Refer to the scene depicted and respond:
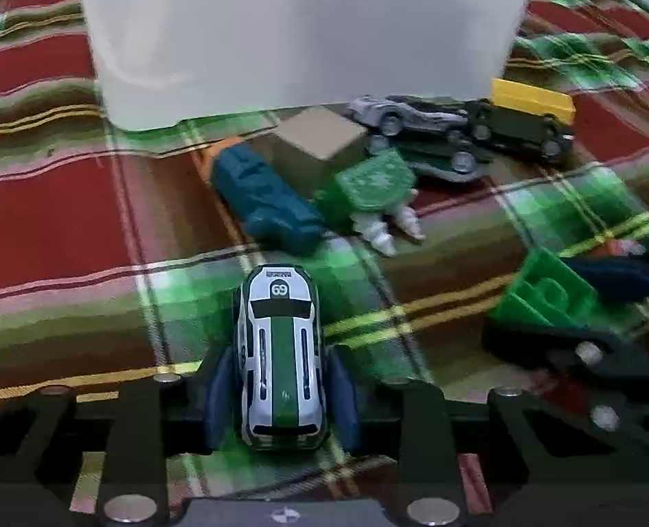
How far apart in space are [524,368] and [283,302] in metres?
0.09

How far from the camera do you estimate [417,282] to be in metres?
0.20

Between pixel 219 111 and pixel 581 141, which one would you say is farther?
pixel 581 141

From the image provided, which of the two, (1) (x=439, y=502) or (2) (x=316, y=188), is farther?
(2) (x=316, y=188)

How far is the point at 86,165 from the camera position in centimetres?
21.9

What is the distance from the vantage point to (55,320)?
0.16 meters

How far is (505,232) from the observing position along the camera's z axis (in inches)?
8.59

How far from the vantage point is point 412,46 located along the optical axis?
10.09 inches

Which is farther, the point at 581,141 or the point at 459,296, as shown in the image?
the point at 581,141

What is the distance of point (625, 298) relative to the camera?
0.580 ft

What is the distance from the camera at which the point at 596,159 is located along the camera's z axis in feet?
0.87

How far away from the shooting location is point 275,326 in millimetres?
147

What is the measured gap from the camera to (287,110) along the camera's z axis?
0.867 feet

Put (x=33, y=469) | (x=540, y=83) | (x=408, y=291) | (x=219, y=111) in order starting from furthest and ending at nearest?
(x=540, y=83), (x=219, y=111), (x=408, y=291), (x=33, y=469)

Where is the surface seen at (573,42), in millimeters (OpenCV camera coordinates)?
(232, -197, 397)

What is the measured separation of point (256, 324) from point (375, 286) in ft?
0.20

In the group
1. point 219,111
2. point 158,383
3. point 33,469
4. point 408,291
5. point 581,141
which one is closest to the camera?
point 33,469

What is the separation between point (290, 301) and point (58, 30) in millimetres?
314

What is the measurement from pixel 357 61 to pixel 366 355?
0.16 meters

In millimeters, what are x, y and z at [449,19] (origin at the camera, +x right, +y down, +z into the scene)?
(70, -130, 248)

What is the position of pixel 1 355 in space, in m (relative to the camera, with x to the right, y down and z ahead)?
(-0.111, 0.034, 0.150)

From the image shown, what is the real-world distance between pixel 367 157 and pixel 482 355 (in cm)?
9.9

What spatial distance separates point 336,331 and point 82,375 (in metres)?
0.09
